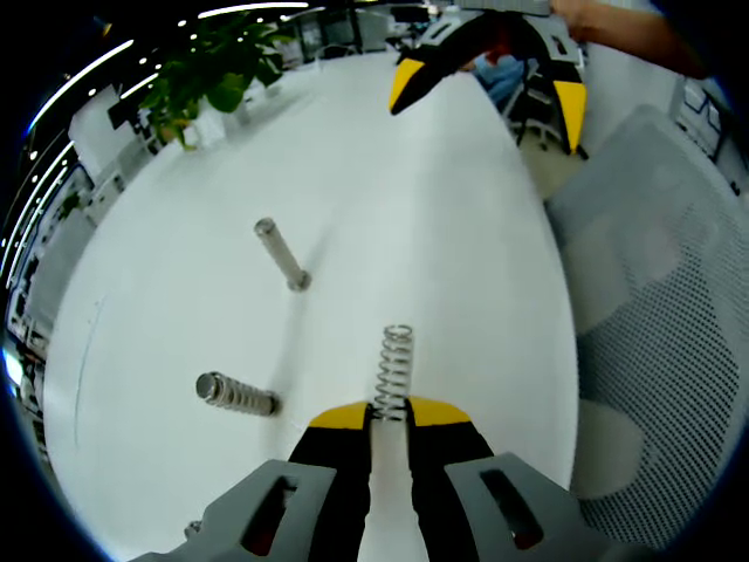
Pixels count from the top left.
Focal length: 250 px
Suppose the spring gets packed so it sits right over the spring-covered pin at (236, 395). In the photo, does the spring move right or left?
Answer: left
Sliding the spring-covered pin at (236, 395) straight sideways in the image until it meets the spring, which direction would it travel: left or right?
Answer: right
